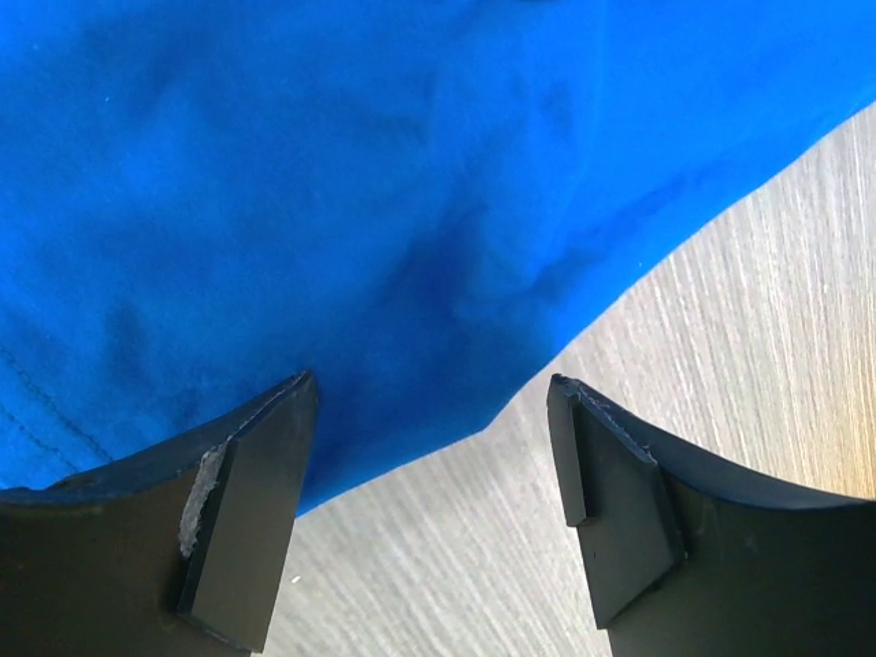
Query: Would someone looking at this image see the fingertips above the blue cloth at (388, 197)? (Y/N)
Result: N
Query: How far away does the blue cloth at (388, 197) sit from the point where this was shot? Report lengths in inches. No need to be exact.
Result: 6
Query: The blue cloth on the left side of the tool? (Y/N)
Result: Y
